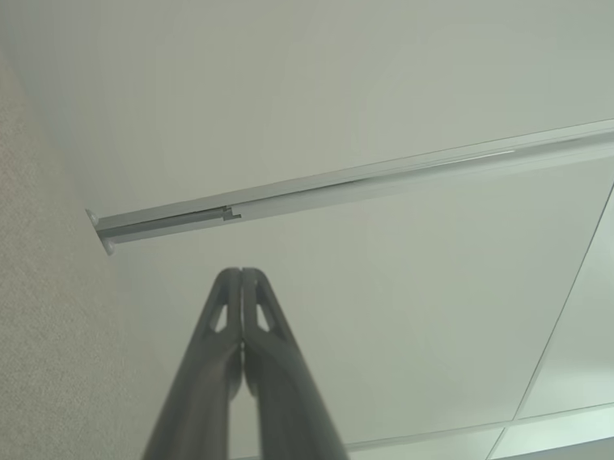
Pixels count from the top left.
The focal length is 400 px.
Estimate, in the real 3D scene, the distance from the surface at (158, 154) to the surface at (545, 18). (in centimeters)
My estimate is 62.3 cm.
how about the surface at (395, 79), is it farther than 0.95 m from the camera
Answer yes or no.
No.
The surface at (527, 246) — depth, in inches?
Roughly 34.8 in from the viewpoint.
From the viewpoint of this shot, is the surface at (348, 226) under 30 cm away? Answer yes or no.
No.
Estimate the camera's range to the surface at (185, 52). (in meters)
It's roughly 0.560 m from the lens.
